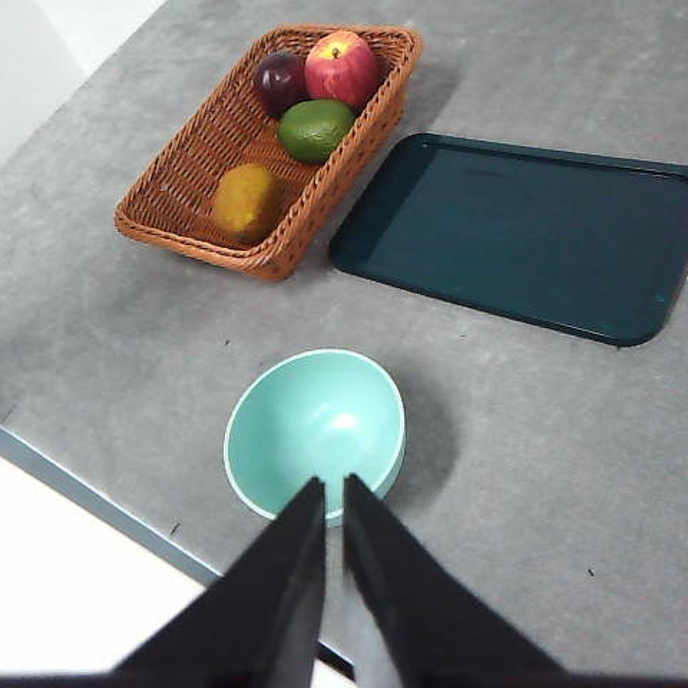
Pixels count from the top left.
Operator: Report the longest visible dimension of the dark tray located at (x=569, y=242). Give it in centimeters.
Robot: Approximately 26.6 centimeters.
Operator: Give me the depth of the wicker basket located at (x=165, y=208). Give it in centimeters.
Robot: Approximately 61.9 centimeters.
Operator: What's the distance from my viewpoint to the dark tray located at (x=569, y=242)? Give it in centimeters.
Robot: Approximately 48.2 centimeters.
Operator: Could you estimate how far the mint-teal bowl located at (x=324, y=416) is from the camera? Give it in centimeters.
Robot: Approximately 45.9 centimeters.
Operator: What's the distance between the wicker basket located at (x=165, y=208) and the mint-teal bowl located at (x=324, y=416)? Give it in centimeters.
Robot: Approximately 28.6 centimeters.
